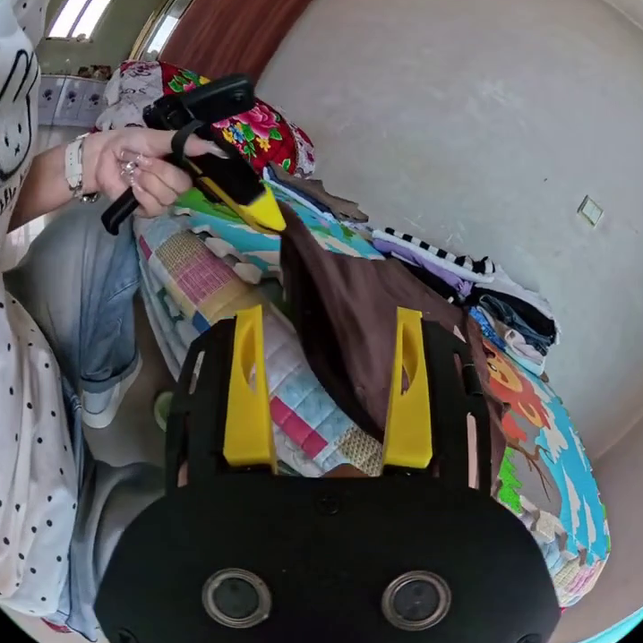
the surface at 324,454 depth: 245 millimeters
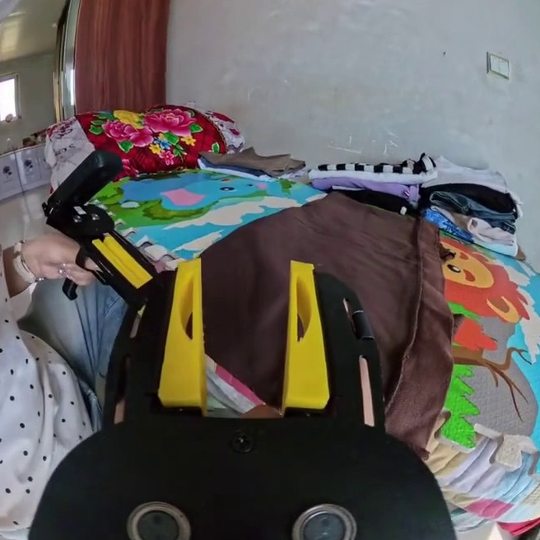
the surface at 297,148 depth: 1113 millimeters
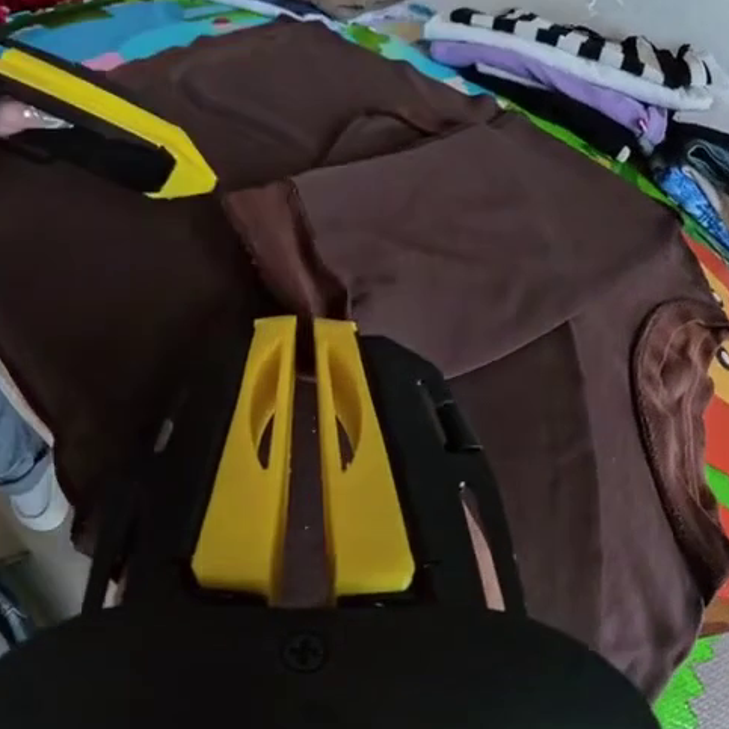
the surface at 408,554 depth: 67 millimeters
